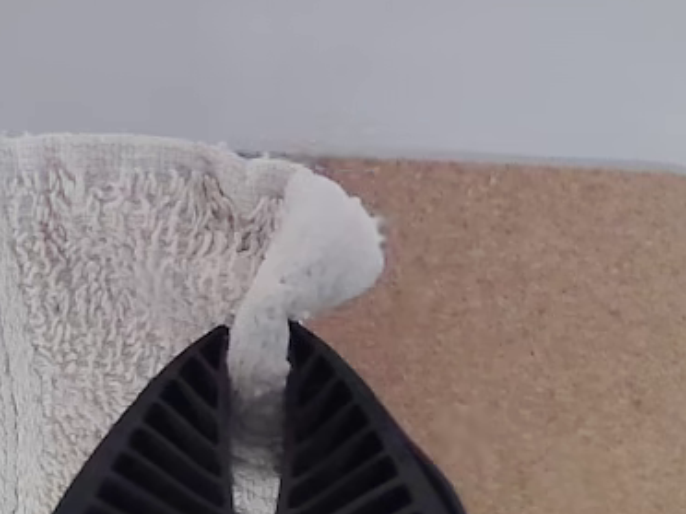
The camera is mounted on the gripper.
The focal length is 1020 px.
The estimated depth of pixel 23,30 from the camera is 9.7 in.
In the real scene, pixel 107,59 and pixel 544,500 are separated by 5.9 in, point to point.
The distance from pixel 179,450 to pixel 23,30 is 6.3 in.
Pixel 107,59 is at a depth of 9.7 in.
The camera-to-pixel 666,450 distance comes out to 8.7 in.
